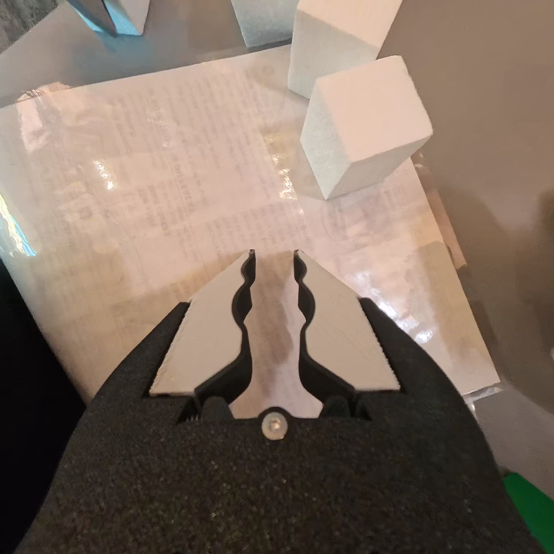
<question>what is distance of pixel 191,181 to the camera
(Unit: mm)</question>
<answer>186 millimeters</answer>
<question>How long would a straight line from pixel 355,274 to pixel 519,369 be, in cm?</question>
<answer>12.9 centimeters</answer>
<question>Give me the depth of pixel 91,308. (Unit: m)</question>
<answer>0.178 meters</answer>
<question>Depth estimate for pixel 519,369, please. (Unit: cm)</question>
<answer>16.2 centimeters</answer>
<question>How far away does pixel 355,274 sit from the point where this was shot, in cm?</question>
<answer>17.4 centimeters</answer>
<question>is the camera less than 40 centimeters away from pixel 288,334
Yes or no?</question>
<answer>yes</answer>
